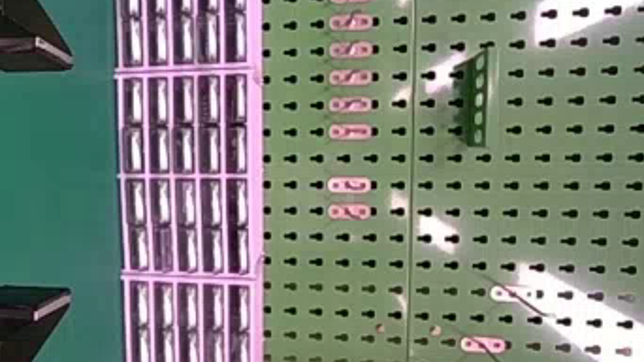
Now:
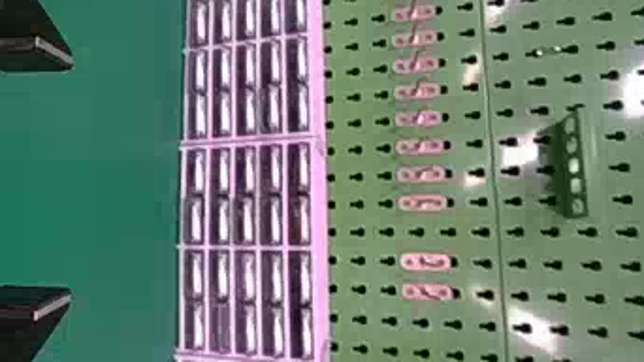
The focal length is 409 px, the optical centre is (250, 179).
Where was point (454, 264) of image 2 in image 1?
[374, 187]
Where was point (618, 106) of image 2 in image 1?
[521, 45]
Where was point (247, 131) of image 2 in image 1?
[184, 60]
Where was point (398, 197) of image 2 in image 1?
[328, 125]
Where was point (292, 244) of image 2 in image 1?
[230, 172]
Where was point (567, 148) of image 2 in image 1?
[476, 83]
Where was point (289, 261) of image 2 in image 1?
[226, 188]
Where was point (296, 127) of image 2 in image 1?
[234, 57]
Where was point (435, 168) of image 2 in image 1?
[363, 99]
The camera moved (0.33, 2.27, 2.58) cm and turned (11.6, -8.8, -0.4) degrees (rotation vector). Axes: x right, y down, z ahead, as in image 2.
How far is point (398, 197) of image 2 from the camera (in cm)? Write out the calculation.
In image 1: (328, 125)
Lens distortion: small
Corrected for the turn = (328, 125) rotated by (-11.6, 8.8, 0.4) degrees = (395, 209)
Shift in y = 209 - 197 = 12 px
Pixels from centre = 209 - 179 = 30 px
Depth = (focal length × move down - pixels from centre × move ahead) / shift = (409 × 2.27 - 30 × 2.58) / 12 = (928.43 - 77.4) / 12 = 851.03 / 12 = 70.9 cm
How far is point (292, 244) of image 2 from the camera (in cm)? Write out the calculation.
In image 1: (230, 172)
Lens distortion: small
Corrected for the turn = (230, 172) rotated by (-11.6, 8.8, 0.4) degrees = (293, 256)
Shift in y = 256 - 244 = 12 px
Pixels from centre = 256 - 179 = 77 px
Depth = (focal length × move down - pixels from centre × move ahead) / shift = (409 × 2.27 - 77 × 2.58) / 12 = (928.43 - 198.66) / 12 = 729.77 / 12 = 60.8 cm
